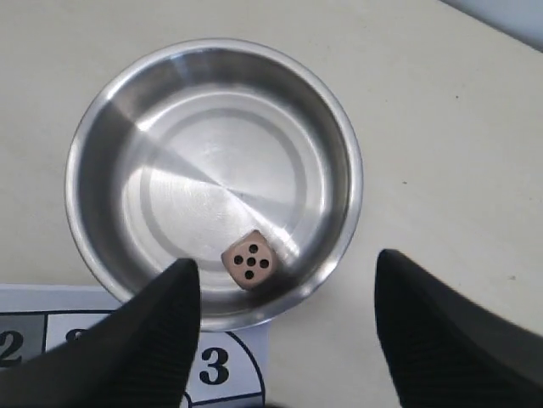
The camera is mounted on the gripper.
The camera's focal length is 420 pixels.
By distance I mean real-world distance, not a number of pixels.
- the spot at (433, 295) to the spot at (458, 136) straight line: 0.247 m
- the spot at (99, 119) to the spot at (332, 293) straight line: 0.188 m
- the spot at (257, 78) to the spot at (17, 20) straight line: 0.191 m
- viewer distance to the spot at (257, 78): 0.286 m
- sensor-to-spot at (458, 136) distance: 0.305 m
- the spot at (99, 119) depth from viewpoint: 0.260 m
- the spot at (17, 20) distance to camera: 0.317 m
